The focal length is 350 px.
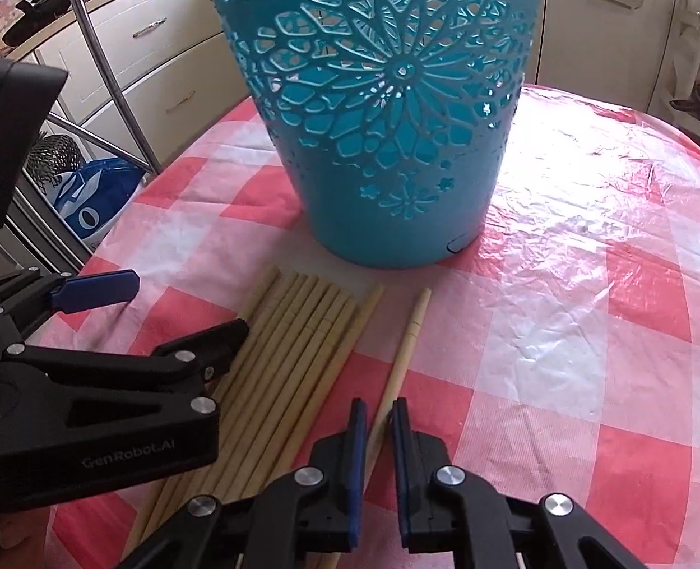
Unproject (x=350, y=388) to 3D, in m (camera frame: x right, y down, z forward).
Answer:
(0.000, 0.041, 0.133)

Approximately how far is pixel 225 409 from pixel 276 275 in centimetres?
7.1

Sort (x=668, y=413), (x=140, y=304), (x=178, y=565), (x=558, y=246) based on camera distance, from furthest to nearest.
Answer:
(x=140, y=304) → (x=558, y=246) → (x=668, y=413) → (x=178, y=565)

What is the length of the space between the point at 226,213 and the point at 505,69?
0.588 feet

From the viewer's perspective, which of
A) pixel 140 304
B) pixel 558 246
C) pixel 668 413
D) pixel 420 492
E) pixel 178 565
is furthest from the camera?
pixel 140 304

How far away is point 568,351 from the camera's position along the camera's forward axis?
4.91 inches

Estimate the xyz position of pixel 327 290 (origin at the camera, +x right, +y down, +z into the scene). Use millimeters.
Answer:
(-11, 3, 164)

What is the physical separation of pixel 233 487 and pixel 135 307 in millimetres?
124

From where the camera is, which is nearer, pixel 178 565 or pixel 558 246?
pixel 178 565

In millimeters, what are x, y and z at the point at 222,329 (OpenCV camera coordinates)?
(-53, 18, 136)

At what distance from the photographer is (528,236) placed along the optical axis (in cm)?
16.5

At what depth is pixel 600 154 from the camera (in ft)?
0.655

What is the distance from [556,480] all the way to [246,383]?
133 mm

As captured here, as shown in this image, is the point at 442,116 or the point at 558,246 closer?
the point at 442,116

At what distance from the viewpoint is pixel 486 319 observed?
0.463 feet

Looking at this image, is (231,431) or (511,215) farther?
(511,215)

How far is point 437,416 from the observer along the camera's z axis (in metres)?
0.120

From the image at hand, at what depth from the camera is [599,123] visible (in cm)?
22.3

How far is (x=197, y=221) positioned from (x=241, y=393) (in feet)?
0.422

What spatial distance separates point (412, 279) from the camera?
16.0 cm

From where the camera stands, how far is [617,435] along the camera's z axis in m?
0.098

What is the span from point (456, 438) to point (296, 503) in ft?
0.236

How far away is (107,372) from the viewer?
7.9cm
